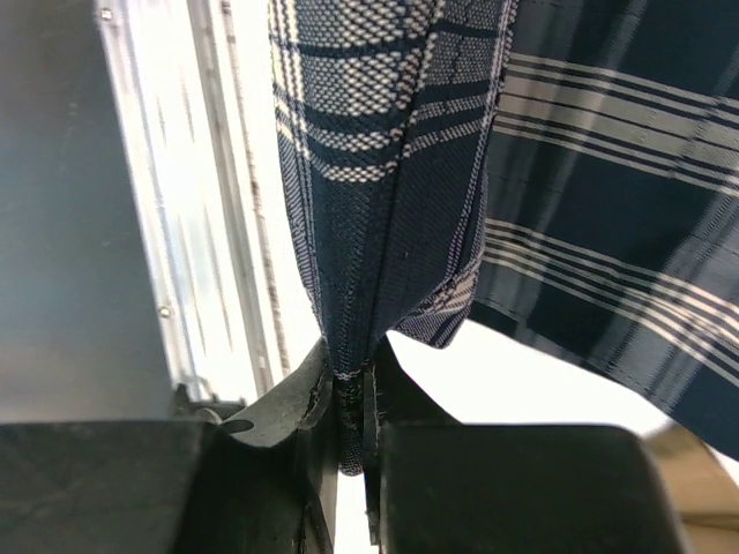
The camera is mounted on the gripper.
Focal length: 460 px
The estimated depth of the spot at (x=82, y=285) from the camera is 43.0 centimeters.
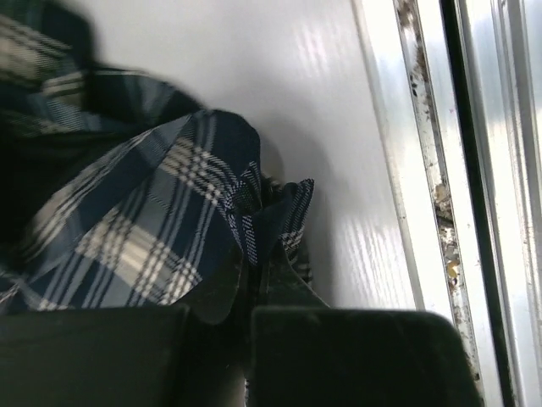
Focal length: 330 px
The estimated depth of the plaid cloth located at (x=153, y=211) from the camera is 17.1 centimeters.
